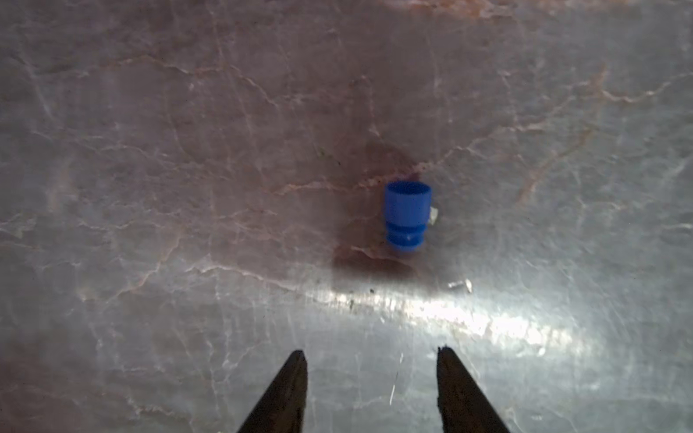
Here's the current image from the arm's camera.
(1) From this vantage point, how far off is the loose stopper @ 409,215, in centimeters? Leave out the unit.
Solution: 9.2
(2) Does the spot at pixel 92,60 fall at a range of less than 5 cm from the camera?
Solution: No.
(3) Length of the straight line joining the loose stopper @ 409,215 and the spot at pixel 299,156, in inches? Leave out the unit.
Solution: 1.8
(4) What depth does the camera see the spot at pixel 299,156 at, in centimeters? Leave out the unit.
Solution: 10.8
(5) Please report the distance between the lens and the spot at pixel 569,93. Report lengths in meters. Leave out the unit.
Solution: 0.085
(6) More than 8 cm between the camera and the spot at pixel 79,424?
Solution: Yes.
